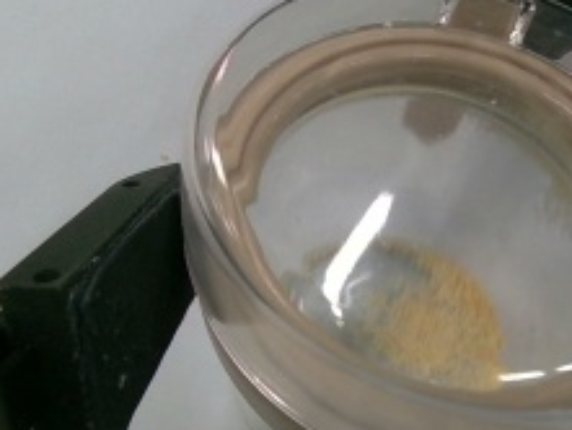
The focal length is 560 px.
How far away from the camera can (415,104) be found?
0.320 feet

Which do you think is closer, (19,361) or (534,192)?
(19,361)

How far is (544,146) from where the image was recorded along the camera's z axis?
3.63 inches

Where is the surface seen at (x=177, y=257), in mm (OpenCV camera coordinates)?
(-17, 7, 93)

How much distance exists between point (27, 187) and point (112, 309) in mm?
140

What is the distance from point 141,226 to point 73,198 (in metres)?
0.13

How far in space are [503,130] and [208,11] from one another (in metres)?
0.18

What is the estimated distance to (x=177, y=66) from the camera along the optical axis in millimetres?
226

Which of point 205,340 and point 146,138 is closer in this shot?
point 205,340

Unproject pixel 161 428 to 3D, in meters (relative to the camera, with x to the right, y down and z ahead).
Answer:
(-0.032, 0.057, 0.162)

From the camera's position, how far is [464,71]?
0.302 feet

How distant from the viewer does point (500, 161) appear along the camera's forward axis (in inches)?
3.75

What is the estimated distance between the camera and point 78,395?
0.239ft

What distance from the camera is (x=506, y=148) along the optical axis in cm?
9.5

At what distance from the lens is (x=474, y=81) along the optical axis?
93 millimetres

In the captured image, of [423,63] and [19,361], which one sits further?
[423,63]

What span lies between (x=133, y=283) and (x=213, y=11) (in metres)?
0.19

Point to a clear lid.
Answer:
[449, 195]
